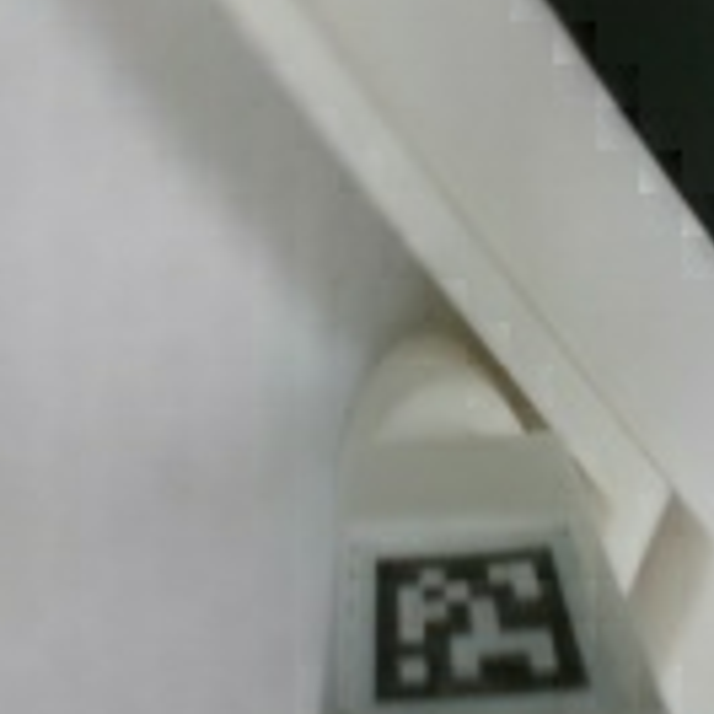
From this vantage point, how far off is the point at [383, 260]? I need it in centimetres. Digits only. 15
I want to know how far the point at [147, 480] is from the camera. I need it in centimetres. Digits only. 15
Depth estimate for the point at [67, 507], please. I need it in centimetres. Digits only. 15
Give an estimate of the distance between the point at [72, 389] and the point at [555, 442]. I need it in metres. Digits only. 0.08
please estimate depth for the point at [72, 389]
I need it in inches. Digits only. 6
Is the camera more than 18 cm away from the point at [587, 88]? No.
